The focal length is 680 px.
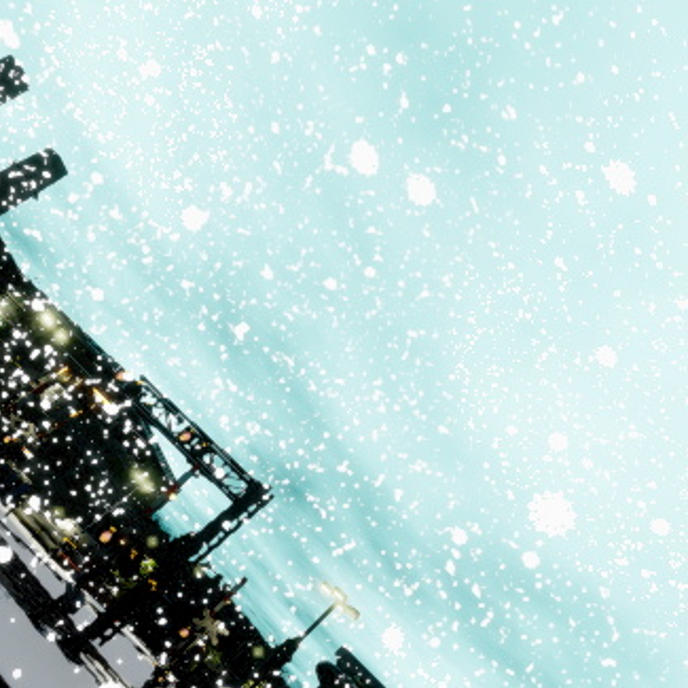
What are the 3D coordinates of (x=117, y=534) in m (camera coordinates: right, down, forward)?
(-7.75, 6.66, 22.48)

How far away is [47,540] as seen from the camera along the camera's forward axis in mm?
58617

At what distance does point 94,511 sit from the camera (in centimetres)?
7016

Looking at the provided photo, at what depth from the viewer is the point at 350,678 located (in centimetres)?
4090

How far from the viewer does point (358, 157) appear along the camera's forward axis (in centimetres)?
370

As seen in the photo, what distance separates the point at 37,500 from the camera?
1058 cm

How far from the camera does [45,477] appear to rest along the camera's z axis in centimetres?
6237

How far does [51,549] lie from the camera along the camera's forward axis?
58.9 m

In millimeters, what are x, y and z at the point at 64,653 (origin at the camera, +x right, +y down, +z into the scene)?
(-9273, 10319, 21056)

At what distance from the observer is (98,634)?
21570 millimetres

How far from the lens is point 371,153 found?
12.3ft
